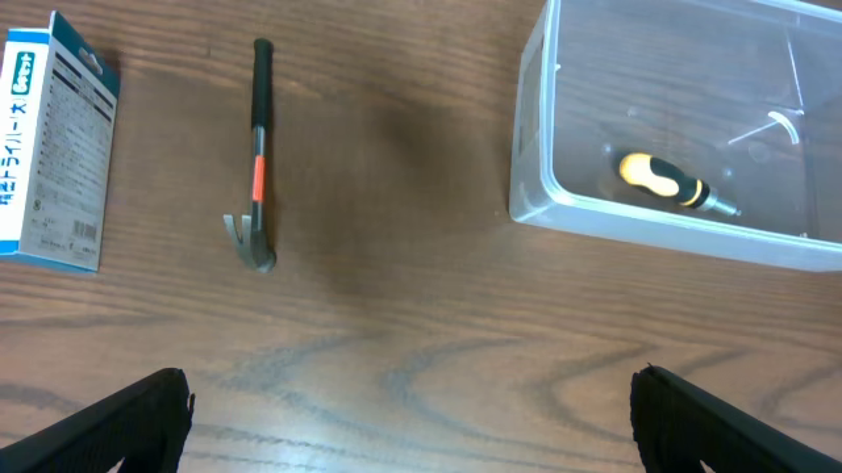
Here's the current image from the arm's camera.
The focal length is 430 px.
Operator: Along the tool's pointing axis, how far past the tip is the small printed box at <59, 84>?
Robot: About 19.7 cm.
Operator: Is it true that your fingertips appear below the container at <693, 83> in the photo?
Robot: Yes.
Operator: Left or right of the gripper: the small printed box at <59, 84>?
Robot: Left.
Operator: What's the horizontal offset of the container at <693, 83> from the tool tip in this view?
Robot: Right by 25.8 cm.
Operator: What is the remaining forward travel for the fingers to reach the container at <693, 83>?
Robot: About 35.9 cm.
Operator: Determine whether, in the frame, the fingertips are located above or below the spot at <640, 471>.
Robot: Above.
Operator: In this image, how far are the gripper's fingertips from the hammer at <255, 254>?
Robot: About 23.6 cm.
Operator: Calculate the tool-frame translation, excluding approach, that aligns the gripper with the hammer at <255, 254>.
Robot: Left by 11.8 cm, down by 7.0 cm.
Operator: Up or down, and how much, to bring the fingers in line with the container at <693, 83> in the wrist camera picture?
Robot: Up by 2.6 cm.
